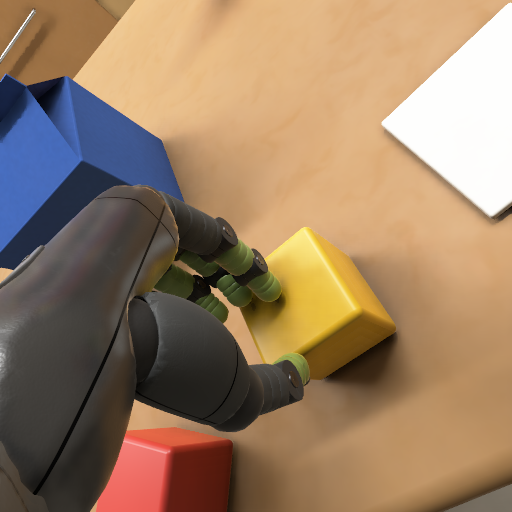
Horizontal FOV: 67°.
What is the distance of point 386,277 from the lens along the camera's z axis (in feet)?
0.78

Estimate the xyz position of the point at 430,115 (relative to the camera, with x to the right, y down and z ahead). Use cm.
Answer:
(11.0, -8.9, 24.6)

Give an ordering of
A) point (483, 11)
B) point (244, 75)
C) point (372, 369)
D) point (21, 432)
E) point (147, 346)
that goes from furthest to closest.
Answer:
point (244, 75) → point (483, 11) → point (372, 369) → point (147, 346) → point (21, 432)

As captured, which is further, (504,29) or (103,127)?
(103,127)

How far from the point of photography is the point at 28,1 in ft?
5.95

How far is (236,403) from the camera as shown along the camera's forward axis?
4.58 inches

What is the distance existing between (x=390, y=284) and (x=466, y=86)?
5.10 inches

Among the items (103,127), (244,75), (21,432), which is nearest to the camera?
(21,432)

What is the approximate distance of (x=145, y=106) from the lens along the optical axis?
46.7 cm

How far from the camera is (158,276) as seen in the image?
12.0cm

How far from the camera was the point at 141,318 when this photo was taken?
0.314ft

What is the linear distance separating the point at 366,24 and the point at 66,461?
13.52 inches

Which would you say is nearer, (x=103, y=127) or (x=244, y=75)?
(x=103, y=127)

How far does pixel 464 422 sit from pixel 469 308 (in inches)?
2.27

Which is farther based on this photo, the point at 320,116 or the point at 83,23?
the point at 83,23

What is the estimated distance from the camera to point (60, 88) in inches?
12.93

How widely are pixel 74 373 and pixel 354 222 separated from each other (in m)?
0.22

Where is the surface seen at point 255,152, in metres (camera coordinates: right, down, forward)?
(0.000, -0.089, 0.336)

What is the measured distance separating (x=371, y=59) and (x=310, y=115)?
0.06 m

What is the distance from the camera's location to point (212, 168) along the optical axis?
363mm

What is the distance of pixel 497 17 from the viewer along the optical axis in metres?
0.24

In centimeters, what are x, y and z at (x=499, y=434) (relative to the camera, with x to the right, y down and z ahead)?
(11.6, 8.5, 18.5)

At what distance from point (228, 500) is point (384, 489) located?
0.11 meters
